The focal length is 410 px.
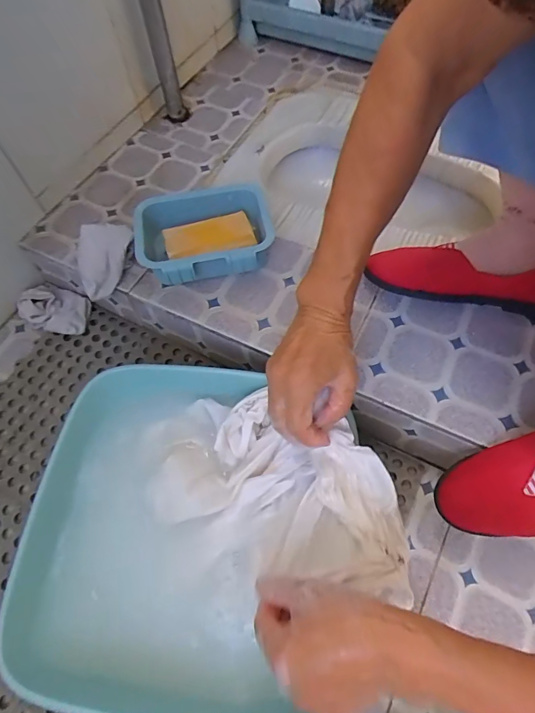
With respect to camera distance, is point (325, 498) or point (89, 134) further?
point (89, 134)

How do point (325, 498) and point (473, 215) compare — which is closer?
point (325, 498)

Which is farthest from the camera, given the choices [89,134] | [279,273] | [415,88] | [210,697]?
[89,134]

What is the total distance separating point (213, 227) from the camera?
1.838ft

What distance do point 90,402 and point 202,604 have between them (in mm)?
238

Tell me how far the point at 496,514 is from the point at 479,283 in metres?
0.255

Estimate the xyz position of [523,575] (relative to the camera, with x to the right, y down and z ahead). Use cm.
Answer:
(29.6, 25.4, 47.6)

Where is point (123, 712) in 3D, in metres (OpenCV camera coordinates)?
(-0.116, 0.287, 0.332)

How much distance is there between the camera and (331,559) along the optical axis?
36.6 cm

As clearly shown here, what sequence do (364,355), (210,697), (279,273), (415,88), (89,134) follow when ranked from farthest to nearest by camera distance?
(89,134) → (279,273) → (364,355) → (210,697) → (415,88)

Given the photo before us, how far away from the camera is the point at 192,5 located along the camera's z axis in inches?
34.88

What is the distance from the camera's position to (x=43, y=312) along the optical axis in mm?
611

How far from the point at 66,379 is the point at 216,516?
31.1 centimetres

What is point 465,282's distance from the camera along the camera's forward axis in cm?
48.7

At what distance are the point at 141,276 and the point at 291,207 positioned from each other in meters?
0.251

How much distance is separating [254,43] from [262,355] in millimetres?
685

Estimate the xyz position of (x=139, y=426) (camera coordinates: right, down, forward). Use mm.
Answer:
(-148, 80, 473)

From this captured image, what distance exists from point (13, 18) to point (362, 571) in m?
0.699

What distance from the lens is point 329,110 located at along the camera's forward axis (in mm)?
748

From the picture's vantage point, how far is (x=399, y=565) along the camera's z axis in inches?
14.76

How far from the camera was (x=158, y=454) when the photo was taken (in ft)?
1.530

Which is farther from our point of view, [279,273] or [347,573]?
[279,273]

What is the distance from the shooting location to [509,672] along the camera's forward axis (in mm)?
248
